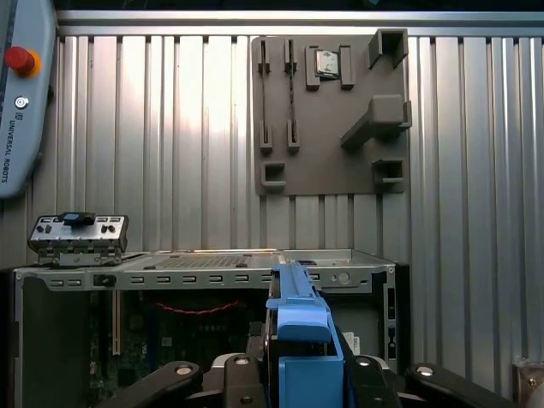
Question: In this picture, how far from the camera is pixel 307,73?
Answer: 45.1 cm

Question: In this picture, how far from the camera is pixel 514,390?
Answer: 44.8 cm

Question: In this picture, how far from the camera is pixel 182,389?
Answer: 9.7 cm

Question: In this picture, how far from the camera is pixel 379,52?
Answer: 42.6 cm

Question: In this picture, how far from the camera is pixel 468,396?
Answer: 9.3 cm

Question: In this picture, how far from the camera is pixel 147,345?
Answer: 43.0 cm

